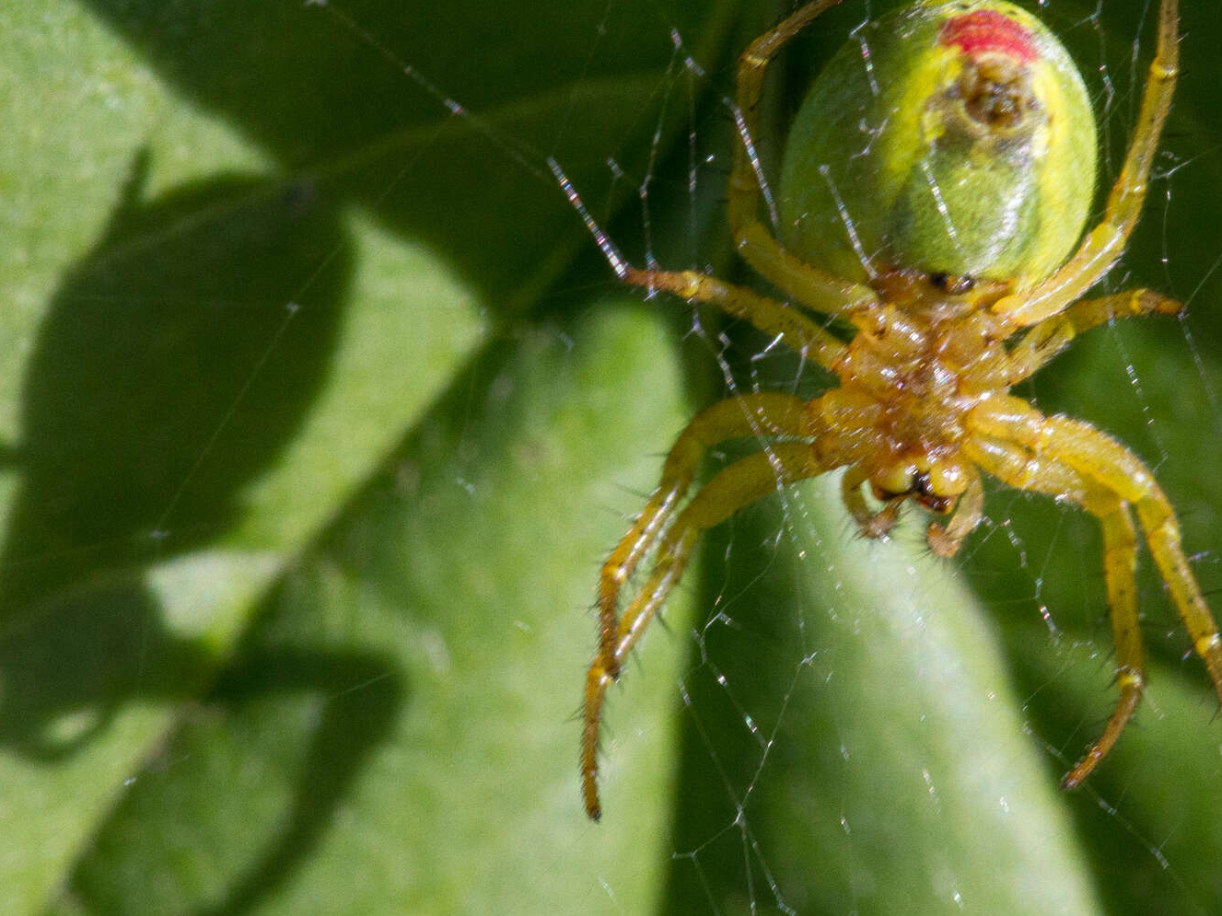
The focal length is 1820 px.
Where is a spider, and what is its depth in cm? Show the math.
Location: (925, 311)
Endpoints: (593, 816), (985, 2)
Span in pixels = √((985 − 593)² + (816 − 2)²) = 903 px
True span ≈ 1.1 cm
Depth = focal length × true span / span in pixels = 1820 × 1.1 / 903 = 2.2 cm
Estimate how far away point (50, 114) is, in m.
0.019
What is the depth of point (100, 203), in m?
0.019
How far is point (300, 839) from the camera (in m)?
0.022
